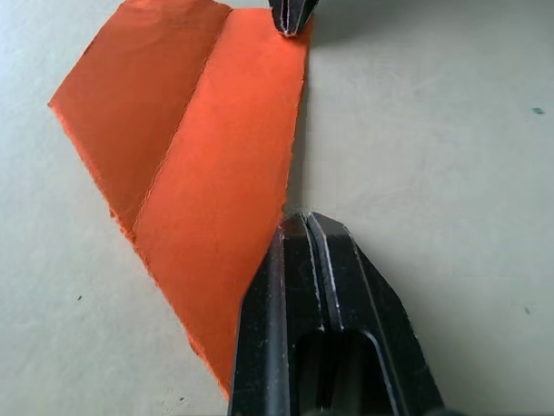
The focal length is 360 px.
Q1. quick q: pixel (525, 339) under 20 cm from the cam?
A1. yes

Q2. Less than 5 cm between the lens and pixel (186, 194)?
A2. no

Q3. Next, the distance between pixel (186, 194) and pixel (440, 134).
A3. around 8 cm

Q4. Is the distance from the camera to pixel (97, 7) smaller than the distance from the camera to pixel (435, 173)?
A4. no

